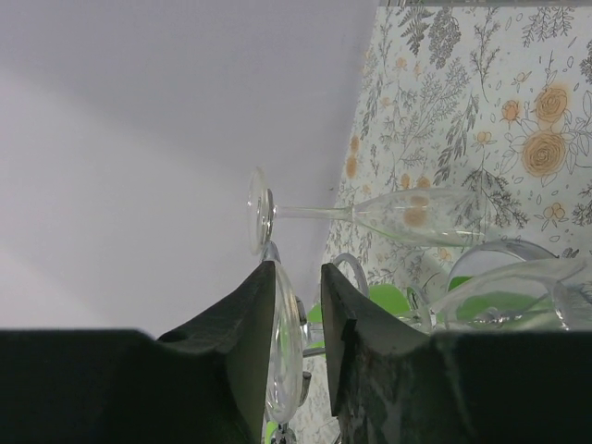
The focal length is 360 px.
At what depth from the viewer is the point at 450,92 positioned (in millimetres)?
415

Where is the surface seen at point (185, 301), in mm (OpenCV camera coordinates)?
(-235, 155, 748)

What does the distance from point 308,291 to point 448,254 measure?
46.4 cm

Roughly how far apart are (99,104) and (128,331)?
1.949ft

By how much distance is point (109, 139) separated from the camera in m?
0.553

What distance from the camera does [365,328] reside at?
80 mm

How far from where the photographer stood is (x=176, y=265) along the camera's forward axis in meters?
0.699

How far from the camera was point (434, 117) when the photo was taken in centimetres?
44.1

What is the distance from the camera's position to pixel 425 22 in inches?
17.78

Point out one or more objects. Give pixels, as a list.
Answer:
- clear wine glass (288, 343)

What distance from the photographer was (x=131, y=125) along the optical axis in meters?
0.554

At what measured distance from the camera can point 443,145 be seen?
0.427 meters

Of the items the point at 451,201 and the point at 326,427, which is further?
the point at 326,427

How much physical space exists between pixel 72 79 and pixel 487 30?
52.7 centimetres

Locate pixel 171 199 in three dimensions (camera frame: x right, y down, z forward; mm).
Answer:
(-223, -47, 632)

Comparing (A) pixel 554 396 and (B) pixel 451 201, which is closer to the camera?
(A) pixel 554 396

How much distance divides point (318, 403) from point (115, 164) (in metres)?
0.640

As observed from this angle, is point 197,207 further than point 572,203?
Yes
